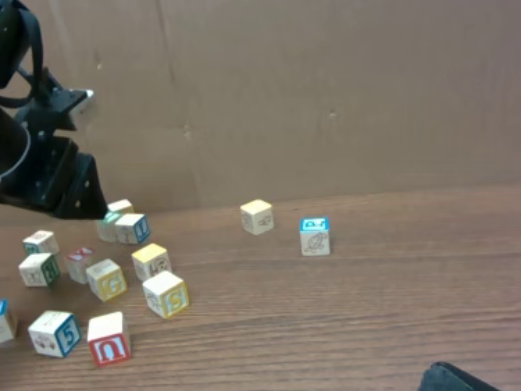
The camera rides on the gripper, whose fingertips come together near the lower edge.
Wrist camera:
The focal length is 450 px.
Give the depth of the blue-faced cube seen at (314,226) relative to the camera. 480 mm.
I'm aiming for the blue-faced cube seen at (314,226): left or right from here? Right.
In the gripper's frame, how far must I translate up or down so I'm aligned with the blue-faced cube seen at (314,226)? Down by 136 mm.
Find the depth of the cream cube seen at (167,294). 425 mm.
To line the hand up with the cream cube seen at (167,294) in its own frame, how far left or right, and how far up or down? Left by 37 mm, down by 170 mm.
